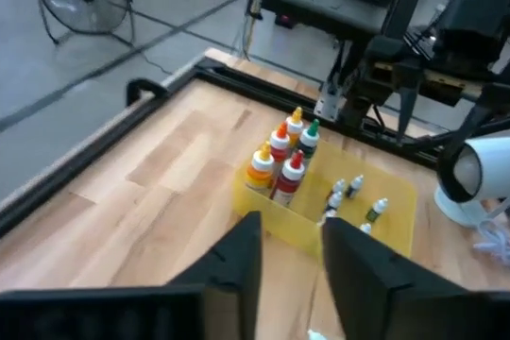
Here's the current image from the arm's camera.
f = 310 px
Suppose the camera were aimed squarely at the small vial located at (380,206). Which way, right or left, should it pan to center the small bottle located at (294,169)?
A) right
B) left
B) left
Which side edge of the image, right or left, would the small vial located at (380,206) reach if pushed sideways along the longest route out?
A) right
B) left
B) left
